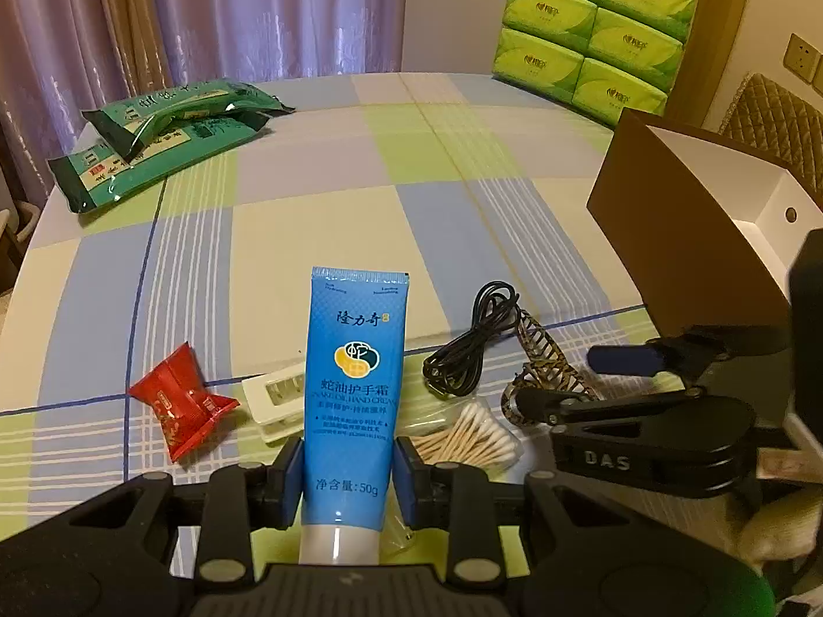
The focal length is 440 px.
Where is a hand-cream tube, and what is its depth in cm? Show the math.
Position in the image: (355, 390)
Endpoints: (303, 415), (396, 421)
Size in the image = √((396 − 303)² + (421 − 415)²) = 93 px
Real size ≈ 3.3 cm
Distance from the camera = focal length × real size ÷ size in the image = 440 × 3.3 ÷ 93 = 15.6 cm
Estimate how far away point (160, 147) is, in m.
0.37
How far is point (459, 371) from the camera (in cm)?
25.5
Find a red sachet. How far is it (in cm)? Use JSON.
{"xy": [180, 402], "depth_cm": 22.8}
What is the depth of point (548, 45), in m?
0.46
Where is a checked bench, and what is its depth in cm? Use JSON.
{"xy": [311, 227], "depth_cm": 34.0}
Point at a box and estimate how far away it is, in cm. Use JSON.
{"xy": [708, 221], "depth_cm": 21.7}
